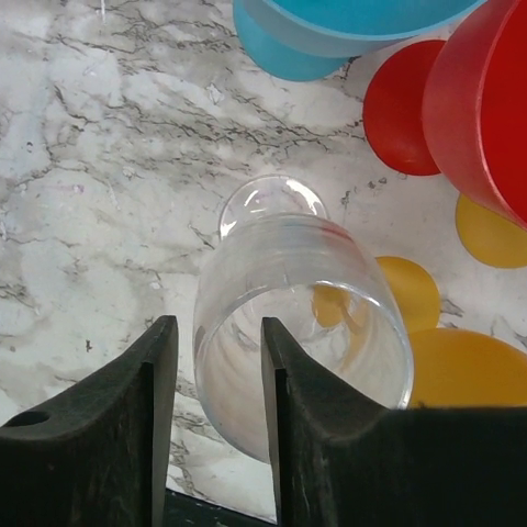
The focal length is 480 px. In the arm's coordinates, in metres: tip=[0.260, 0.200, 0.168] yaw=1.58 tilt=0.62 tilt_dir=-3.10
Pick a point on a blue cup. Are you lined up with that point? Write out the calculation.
Blue cup: at (299, 30)
Going straight down, the gripper lands at: (221, 326)
Gap right in the picture ~ 0.022 m
Gap up in the picture ~ 0.084 m
Picture right, in the arm's axes = (cos(yaw), sin(yaw)) = (cos(1.58), sin(1.58)) = (-0.009, 1.000)
Picture up, in the arm's axes = (-sin(yaw), cos(yaw)) = (-1.000, -0.009)
Move = gap right * picture right + gap up * picture up = 0.022 * (-0.009, 1.000) + 0.084 * (-1.000, -0.009) = (-0.084, 0.021) m
Goal = tip + move = (0.260, 0.200) + (-0.084, 0.021) = (0.176, 0.221) m
Distance to move = sqrt((-0.084)**2 + 0.021**2) = 0.087 m
Lined up (within 0.02 m)? 0.087 >= 0.02, so no
